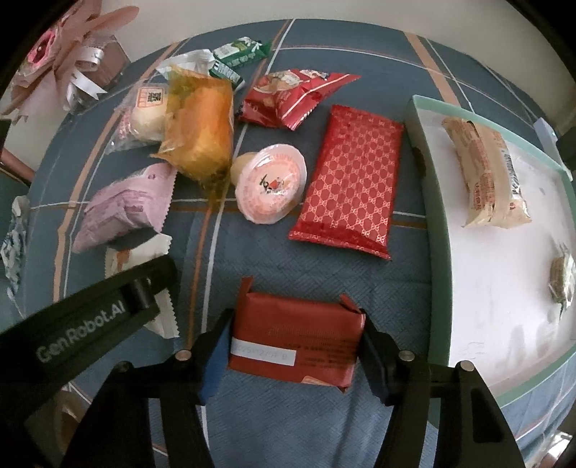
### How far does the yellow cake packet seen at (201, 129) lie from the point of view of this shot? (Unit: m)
It's 0.110 m away.

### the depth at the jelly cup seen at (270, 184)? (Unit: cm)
11.7 cm from the camera.

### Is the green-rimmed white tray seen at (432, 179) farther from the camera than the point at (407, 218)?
No.

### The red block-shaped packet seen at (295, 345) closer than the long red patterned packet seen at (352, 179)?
Yes.

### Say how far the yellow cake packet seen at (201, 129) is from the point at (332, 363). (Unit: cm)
Close to 14.7 cm.

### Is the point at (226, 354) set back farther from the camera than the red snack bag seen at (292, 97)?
No.

